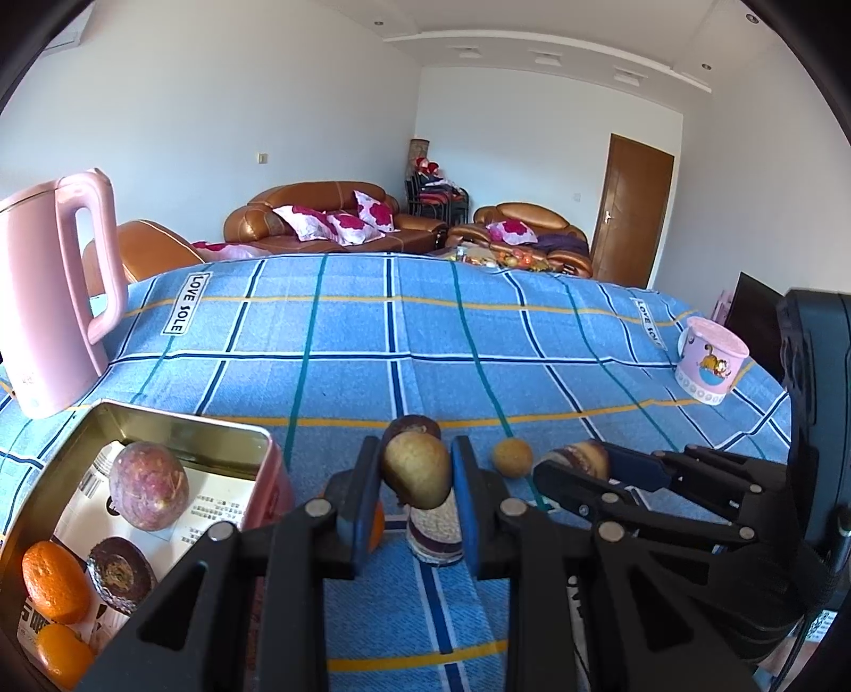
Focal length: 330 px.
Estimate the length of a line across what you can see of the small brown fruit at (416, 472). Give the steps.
Physical span ≈ 2.7 cm
Edges: (416, 431), (416, 508)
Span in pixels = 508 - 431 = 77 px
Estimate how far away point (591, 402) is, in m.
0.270
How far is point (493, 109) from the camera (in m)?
3.170
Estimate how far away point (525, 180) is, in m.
3.465
